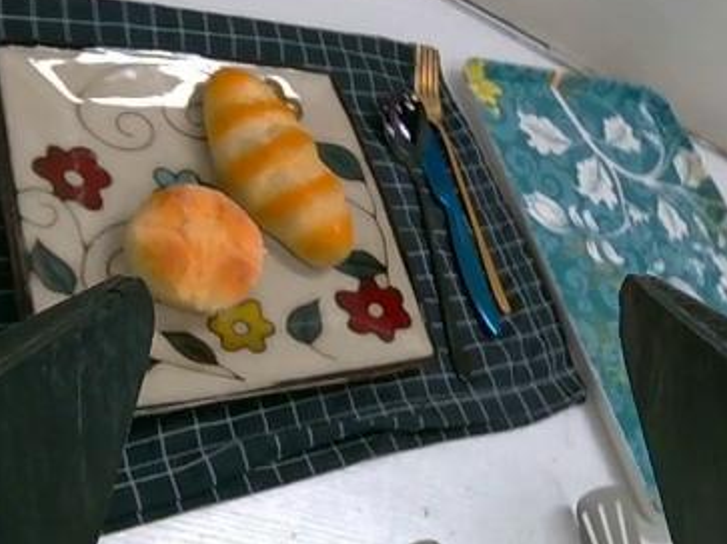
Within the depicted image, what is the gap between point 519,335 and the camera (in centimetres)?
50.3

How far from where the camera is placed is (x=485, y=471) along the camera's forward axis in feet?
1.458

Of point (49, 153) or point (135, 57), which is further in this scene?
point (135, 57)

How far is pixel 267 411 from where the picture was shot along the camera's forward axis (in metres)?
0.393

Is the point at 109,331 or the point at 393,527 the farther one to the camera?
the point at 393,527

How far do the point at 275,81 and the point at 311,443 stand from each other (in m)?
0.229

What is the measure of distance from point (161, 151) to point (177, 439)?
158 mm

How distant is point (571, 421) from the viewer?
0.494 metres

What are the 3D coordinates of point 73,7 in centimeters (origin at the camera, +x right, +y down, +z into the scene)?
(-16.7, -15.3, 44.8)

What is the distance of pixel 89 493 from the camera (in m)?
0.127

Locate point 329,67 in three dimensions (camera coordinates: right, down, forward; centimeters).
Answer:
(-2.3, -14.2, 53.4)

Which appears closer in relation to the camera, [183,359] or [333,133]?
[183,359]

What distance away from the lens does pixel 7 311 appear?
36.0cm

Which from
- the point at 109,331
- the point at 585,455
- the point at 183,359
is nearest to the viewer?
the point at 109,331

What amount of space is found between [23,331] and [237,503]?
0.901ft

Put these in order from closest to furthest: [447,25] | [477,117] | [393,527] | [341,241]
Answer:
[393,527] → [341,241] → [477,117] → [447,25]

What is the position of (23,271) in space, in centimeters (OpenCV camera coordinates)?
(-14.9, -0.1, 35.3)

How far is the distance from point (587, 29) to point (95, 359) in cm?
68.5

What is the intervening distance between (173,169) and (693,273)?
0.431 m

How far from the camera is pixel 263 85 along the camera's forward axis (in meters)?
0.450

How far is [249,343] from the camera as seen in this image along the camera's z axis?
0.398 m

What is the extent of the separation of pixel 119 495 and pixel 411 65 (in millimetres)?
372

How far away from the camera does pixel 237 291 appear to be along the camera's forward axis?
0.378 m
